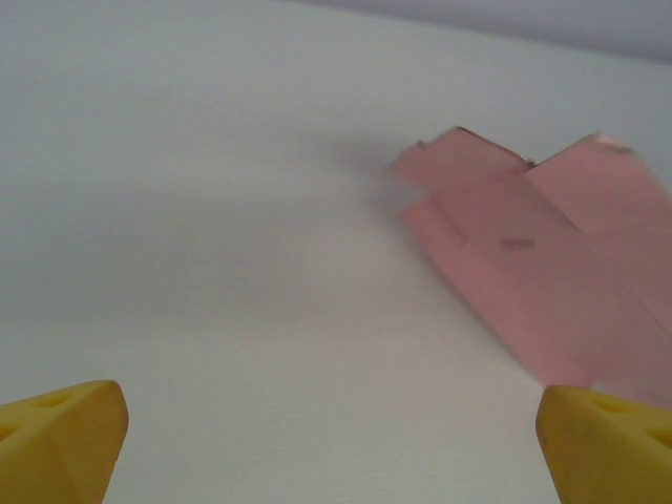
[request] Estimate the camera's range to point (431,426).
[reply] 0.309 meters
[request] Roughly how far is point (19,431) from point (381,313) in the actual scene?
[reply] 0.287 meters
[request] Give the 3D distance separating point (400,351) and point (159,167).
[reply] 0.252 meters
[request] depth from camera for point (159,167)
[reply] 0.346 meters
